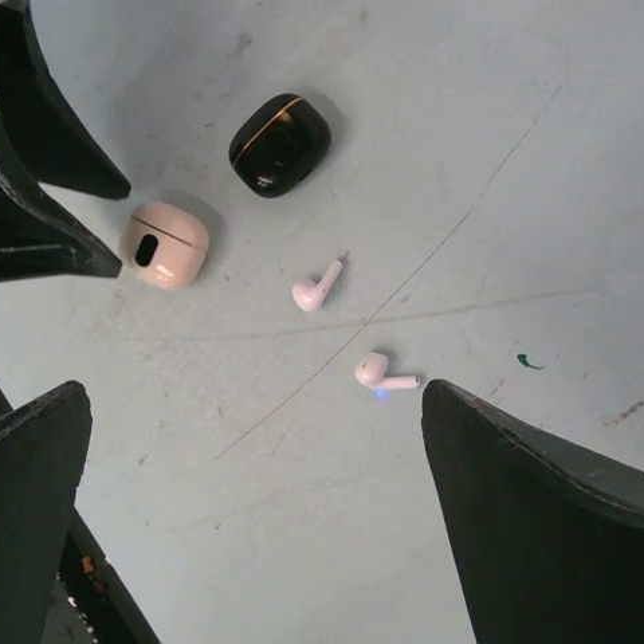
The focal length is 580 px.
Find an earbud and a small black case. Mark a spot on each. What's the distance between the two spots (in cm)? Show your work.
Earbud: at (307, 291), depth ~ 30.0 cm
Small black case: at (281, 144), depth ~ 30.2 cm
Difference in the image plane ~ 7.8 cm
Depth difference = 30.2 - 30.0 = 0.2 cm
Total distance = sqrt(difference in the image plane**2 + depth difference**2) = sqrt(7.8**2 + 0.2**2) = 7.8 cm
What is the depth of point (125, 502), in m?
0.34
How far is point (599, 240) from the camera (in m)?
0.27
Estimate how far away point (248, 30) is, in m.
0.34
